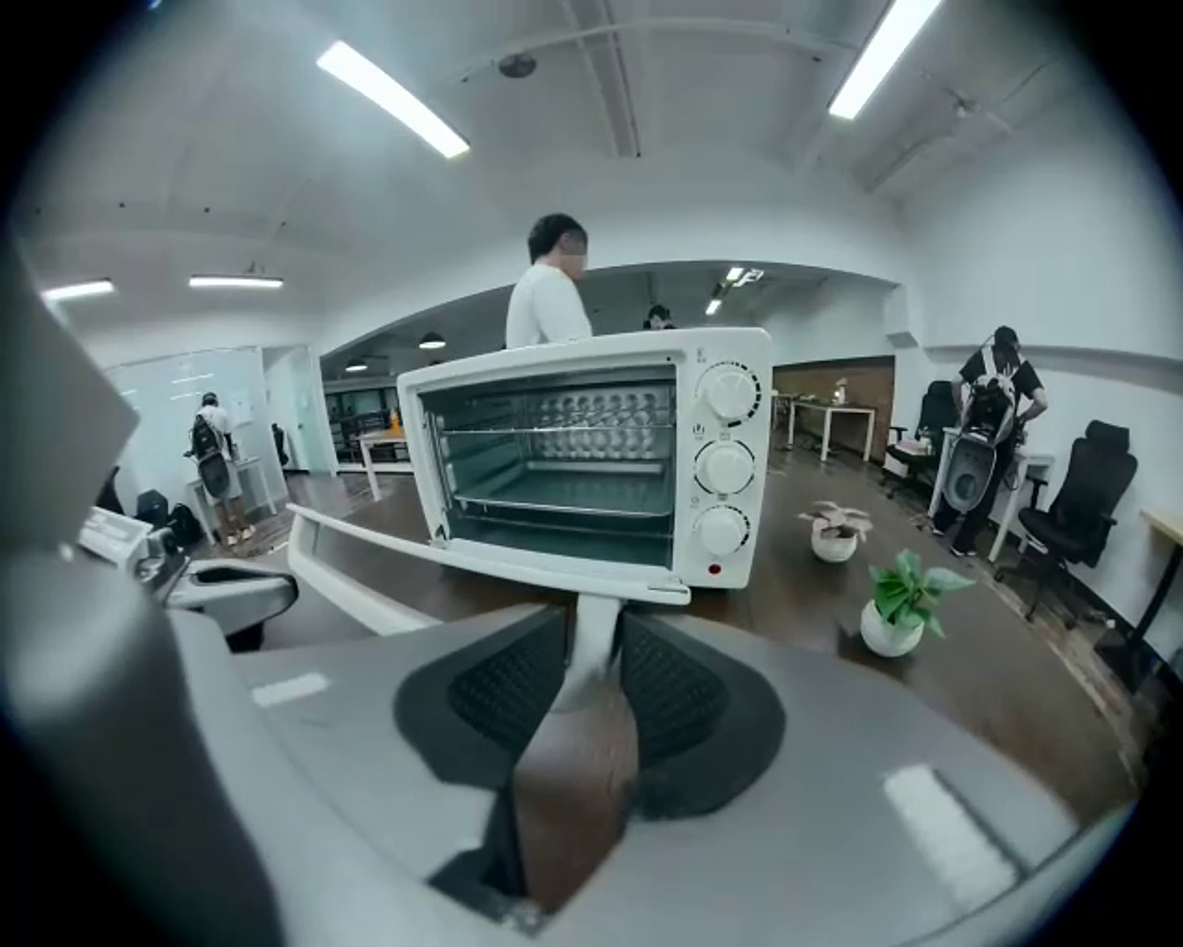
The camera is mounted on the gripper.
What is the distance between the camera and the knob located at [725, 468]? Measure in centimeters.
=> About 22.4 centimeters
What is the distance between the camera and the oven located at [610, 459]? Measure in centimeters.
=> About 52.8 centimeters
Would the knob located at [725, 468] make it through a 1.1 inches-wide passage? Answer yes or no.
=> No
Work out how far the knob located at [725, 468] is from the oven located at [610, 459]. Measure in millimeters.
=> About 316 millimeters
